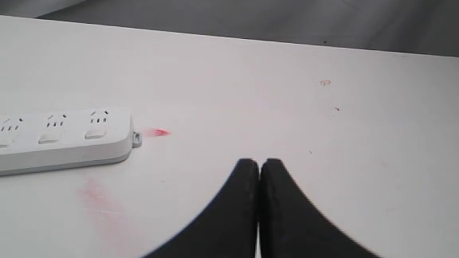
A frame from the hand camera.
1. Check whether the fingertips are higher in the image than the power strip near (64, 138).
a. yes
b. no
b. no
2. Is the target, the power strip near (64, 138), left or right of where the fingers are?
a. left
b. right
a. left
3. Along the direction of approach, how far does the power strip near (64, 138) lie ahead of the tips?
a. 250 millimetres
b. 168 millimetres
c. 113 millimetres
a. 250 millimetres
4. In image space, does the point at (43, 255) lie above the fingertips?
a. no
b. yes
a. no
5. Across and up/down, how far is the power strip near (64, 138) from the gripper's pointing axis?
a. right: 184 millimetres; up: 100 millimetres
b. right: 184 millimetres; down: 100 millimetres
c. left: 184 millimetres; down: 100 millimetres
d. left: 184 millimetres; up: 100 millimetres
c. left: 184 millimetres; down: 100 millimetres
